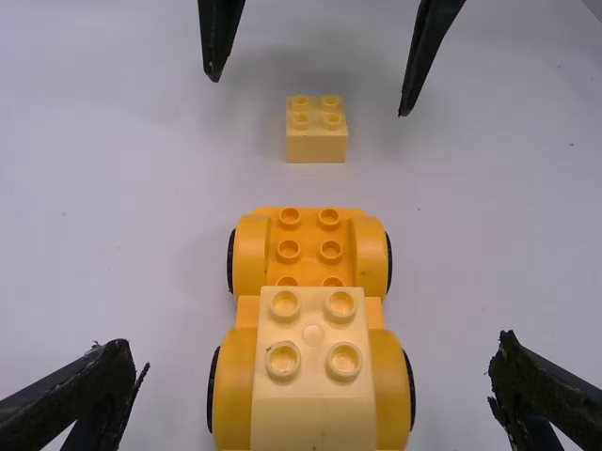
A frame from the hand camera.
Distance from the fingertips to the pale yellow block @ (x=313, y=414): 0.5 inches.
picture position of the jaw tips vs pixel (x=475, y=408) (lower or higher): Higher.
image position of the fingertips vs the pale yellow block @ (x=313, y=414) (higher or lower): Higher.
